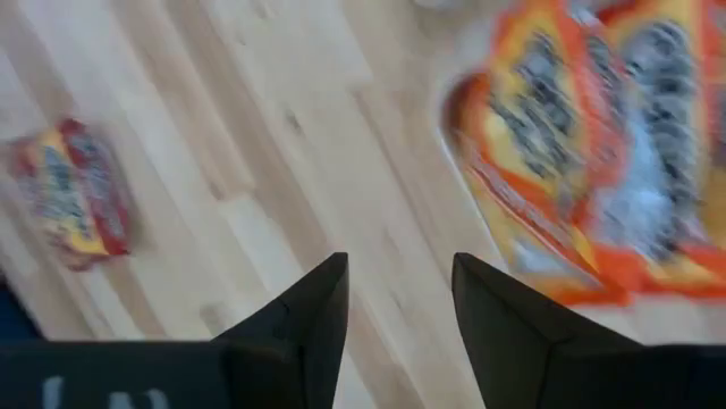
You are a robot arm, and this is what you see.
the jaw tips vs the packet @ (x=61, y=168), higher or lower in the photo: lower
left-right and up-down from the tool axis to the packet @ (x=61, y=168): left by 274 mm and down by 23 mm
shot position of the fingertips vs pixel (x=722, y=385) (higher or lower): higher
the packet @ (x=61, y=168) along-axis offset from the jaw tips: 206 mm
